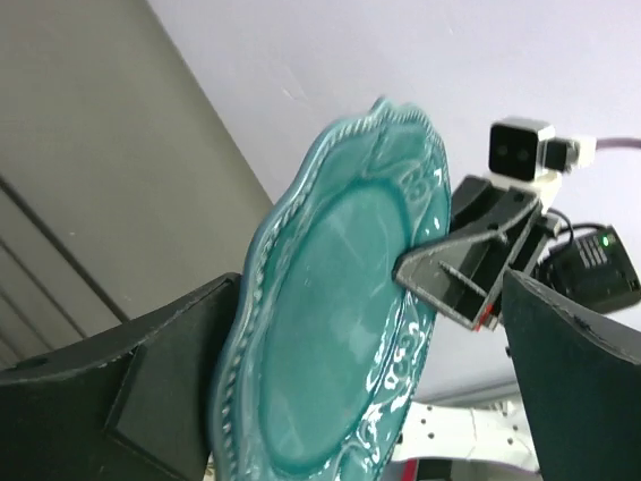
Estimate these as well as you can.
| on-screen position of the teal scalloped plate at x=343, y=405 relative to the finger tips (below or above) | below |
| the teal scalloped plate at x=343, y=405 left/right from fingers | left by 0.5 inches |
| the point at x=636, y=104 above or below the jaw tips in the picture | above |
